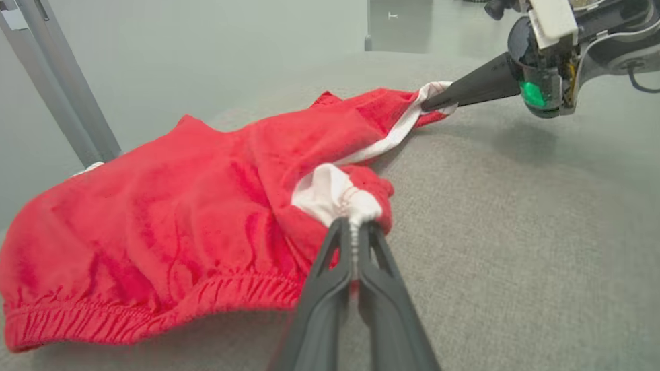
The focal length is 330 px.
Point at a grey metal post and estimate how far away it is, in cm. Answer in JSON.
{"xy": [48, 73], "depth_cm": 46.5}
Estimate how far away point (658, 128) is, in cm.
37.5
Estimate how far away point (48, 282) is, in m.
0.148
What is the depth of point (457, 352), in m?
0.155
